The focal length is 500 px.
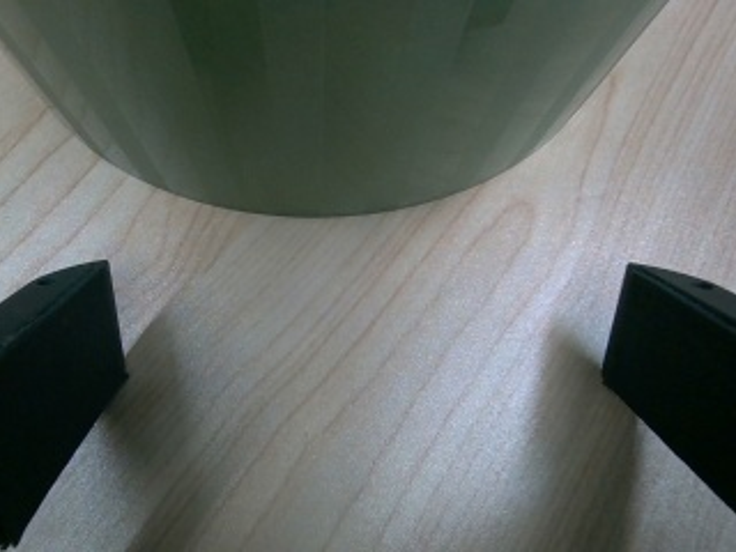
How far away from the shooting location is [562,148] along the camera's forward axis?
0.122m

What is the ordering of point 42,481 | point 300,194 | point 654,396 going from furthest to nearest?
1. point 300,194
2. point 654,396
3. point 42,481

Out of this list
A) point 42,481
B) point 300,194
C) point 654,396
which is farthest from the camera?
point 300,194

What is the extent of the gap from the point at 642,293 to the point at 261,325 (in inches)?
2.61

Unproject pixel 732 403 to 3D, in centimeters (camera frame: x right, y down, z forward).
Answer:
(4.6, 1.6, 6.8)

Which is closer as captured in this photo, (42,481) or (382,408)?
(42,481)

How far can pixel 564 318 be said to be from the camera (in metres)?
0.104

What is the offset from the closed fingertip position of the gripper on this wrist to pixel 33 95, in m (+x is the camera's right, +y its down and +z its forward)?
(-0.083, -0.047, 0.005)

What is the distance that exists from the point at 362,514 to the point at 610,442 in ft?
0.155

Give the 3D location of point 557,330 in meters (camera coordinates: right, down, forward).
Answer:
(0.038, 0.011, 0.103)

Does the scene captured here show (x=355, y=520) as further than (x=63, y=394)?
Yes

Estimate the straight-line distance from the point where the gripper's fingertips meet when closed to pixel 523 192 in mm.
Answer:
41

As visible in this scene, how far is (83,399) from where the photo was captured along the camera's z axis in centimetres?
7.0

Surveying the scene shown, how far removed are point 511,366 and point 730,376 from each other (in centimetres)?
3.7

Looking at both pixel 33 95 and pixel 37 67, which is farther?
pixel 33 95

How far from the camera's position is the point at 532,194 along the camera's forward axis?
11.6cm

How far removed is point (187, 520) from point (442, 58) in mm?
85

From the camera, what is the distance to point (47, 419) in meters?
0.061

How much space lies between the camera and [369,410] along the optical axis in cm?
9.3

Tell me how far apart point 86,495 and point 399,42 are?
8.9 centimetres

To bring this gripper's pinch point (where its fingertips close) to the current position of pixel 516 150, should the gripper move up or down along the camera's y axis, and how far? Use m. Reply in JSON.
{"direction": "up", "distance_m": 0.029}

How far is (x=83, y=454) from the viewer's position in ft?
0.279

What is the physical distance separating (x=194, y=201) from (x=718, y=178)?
0.120m

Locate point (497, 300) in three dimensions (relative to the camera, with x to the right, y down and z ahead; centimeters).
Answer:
(2.6, 0.5, 10.5)

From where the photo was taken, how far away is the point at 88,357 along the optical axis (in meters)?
0.071

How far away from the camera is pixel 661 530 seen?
90mm

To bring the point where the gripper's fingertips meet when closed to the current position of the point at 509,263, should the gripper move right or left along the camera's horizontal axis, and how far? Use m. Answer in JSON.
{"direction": "right", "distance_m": 0.030}
